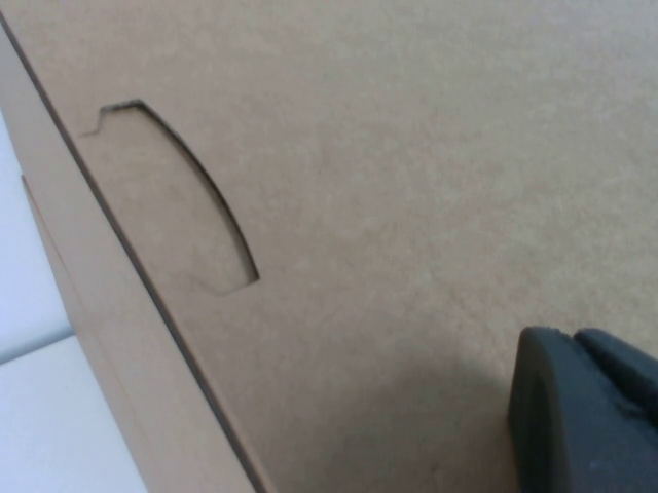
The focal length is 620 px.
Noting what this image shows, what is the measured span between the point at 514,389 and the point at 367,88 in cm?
9.0

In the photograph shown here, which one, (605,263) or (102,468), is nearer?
(605,263)

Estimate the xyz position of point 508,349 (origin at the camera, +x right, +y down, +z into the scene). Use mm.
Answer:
(35, 19, 124)

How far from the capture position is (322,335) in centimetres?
12.2

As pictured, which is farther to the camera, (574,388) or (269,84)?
(269,84)

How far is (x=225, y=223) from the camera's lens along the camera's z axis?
13.6 cm

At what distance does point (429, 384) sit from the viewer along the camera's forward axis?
118 mm

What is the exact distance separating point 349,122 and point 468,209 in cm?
3.8

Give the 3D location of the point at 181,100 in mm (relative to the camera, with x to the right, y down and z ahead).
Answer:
(-37, -38, 158)

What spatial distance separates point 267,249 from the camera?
0.436 feet

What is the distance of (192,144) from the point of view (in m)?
0.149

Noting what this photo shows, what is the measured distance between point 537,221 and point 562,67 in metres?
0.057

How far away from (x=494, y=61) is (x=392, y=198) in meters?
0.060

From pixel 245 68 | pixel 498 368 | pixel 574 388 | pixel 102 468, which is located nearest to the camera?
pixel 574 388

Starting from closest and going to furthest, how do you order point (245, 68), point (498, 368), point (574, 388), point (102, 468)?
1. point (574, 388)
2. point (498, 368)
3. point (245, 68)
4. point (102, 468)

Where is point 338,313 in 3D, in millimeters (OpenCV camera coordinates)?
(2, 12, 125)

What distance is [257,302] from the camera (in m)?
0.125

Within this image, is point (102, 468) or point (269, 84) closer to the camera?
point (269, 84)

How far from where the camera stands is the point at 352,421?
0.368ft

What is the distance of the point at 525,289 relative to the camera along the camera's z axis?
0.440 ft

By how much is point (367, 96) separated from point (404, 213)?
0.133 feet

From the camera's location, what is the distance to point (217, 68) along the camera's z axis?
16.6 cm
